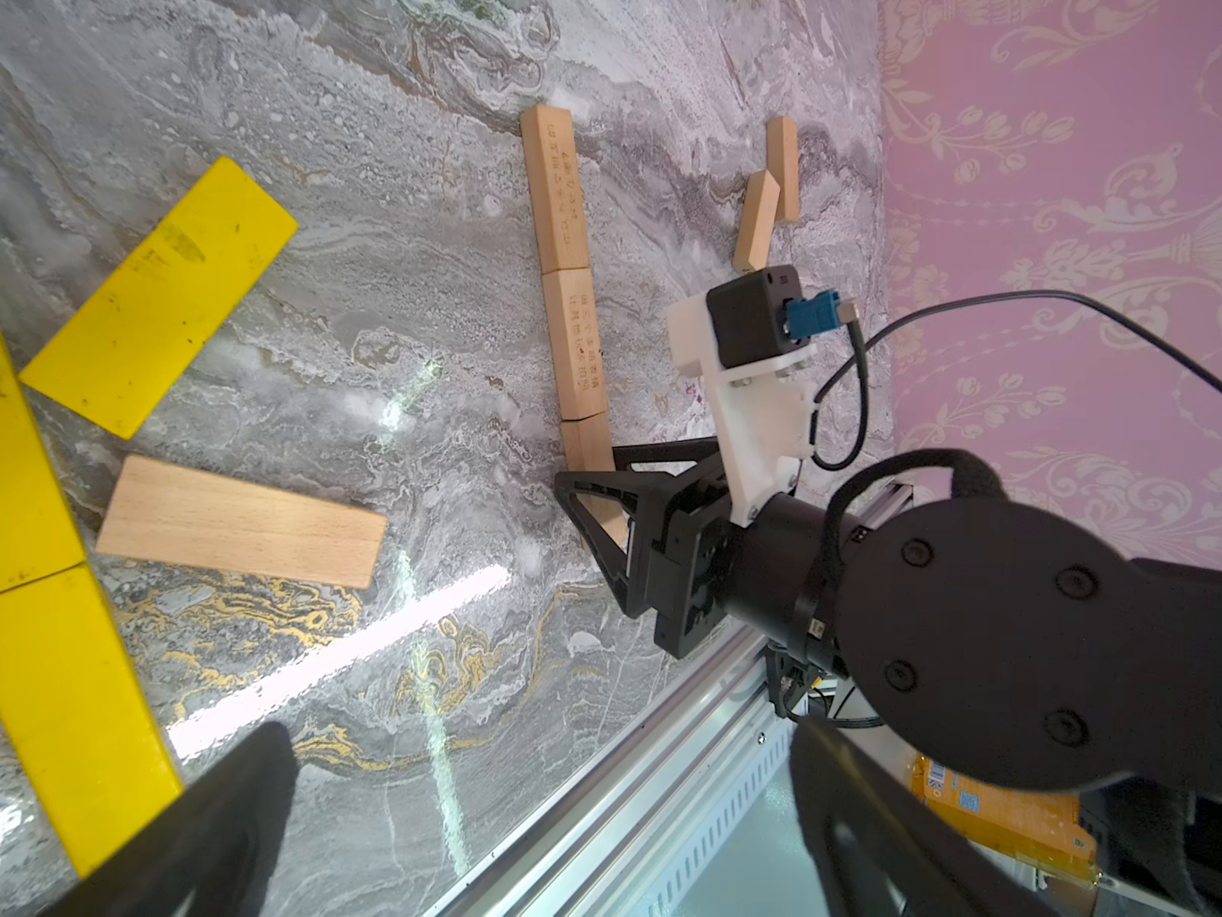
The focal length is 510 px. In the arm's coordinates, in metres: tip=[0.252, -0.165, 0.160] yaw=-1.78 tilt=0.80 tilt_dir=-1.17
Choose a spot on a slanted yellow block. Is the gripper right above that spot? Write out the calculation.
Slanted yellow block: at (124, 348)
Where the gripper would land: (319, 577)
Error right in the picture ≈ -0.056 m
Error up in the picture ≈ 0.077 m
Picture right, in the arm's axes = (cos(yaw), sin(yaw)) = (cos(-1.78), sin(-1.78)) = (-0.208, -0.978)
Picture up, in the arm's axes = (-sin(yaw), cos(yaw)) = (0.978, -0.208)
Move = error right · picture right + error up · picture up = -0.056 · (-0.208, -0.978) + 0.077 · (0.978, -0.208) = (0.087, 0.039) m
Goal = tip + move = (0.252, -0.165) + (0.087, 0.039) = (0.339, -0.126) m
Length of the move = √(0.087² + 0.039²) = 0.095 m
Lined up (within 0.02 m)? 0.095 ≥ 0.02, so no
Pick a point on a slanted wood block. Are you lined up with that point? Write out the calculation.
Slanted wood block: at (567, 284)
Where the gripper would land: (319, 577)
Error right in the picture ≈ 0.128 m
Error up in the picture ≈ 0.125 m
Picture right, in the arm's axes = (cos(yaw), sin(yaw)) = (cos(-1.78), sin(-1.78)) = (-0.208, -0.978)
Picture up, in the arm's axes = (-sin(yaw), cos(yaw)) = (0.978, -0.208)
Move = error right · picture right + error up · picture up = 0.128 · (-0.208, -0.978) + 0.125 · (0.978, -0.208) = (0.096, -0.151) m
Goal = tip + move = (0.252, -0.165) + (0.096, -0.151) = (0.348, -0.316) m
Length of the move = √(0.096² + (-0.151)²) = 0.179 m
Lined up (within 0.02 m)? 0.179 ≥ 0.02, so no
